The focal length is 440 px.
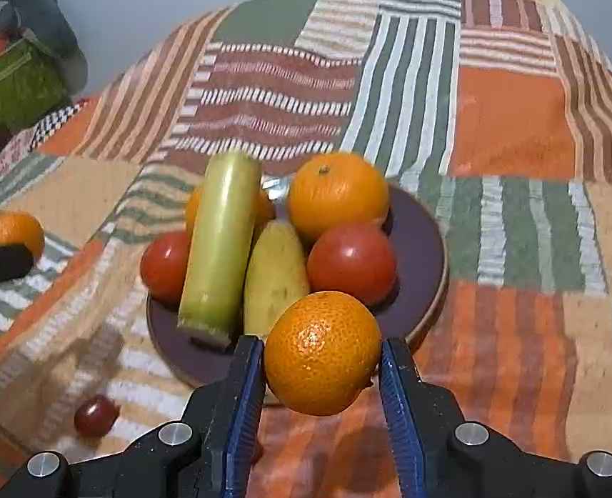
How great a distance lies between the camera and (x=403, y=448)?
0.079m

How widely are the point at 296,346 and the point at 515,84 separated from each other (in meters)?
0.408

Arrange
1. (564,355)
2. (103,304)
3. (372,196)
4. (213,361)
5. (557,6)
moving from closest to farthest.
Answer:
(564,355) < (213,361) < (372,196) < (103,304) < (557,6)

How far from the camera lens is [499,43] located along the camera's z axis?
17.62 inches

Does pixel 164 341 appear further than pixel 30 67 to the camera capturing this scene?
No

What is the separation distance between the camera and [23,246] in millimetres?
178

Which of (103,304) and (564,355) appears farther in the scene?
(103,304)

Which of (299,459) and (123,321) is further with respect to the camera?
(123,321)

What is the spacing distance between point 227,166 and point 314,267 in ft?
0.258

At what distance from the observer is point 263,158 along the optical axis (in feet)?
1.365

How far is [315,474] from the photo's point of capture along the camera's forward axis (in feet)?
0.595

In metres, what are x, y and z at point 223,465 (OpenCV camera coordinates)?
(-0.015, 0.038, 0.071)

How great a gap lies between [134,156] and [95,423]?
321 mm

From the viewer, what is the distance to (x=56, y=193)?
1.316 feet

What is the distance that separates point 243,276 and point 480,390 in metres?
0.142

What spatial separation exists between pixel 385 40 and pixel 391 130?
162 mm

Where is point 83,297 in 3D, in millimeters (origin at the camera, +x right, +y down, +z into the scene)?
(-176, 39, 319)

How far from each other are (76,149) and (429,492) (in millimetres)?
529

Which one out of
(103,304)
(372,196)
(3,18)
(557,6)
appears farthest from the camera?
(3,18)

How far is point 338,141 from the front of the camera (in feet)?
1.326

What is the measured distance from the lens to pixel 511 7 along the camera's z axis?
488mm

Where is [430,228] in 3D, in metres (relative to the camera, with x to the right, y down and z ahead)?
(0.078, -0.013, 0.270)

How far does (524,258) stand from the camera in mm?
254
